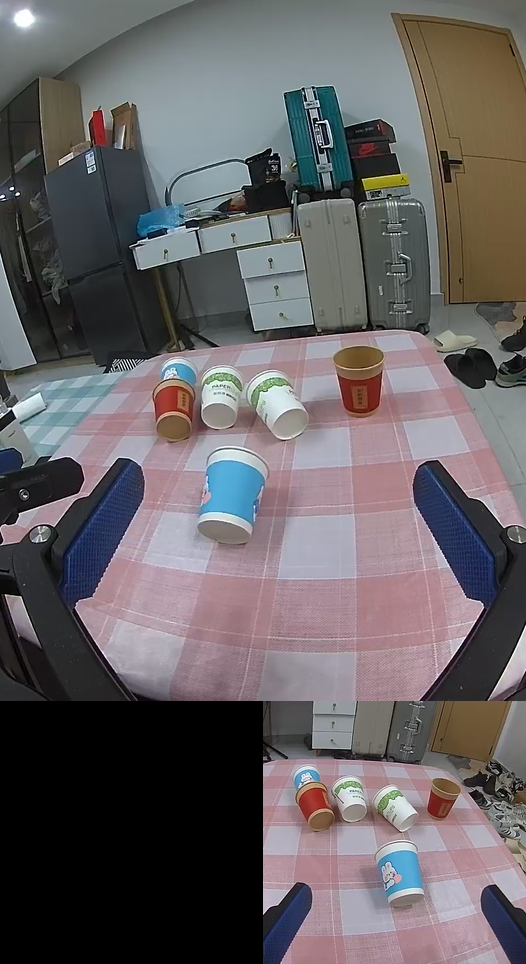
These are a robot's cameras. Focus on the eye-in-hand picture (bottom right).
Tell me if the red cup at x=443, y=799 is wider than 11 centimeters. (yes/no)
No.
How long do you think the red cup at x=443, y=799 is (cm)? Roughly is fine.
Approximately 11 centimeters.
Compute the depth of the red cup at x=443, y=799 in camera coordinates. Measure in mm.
Approximately 454 millimeters.
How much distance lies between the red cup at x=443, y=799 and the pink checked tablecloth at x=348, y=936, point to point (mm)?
Approximately 345 millimeters.
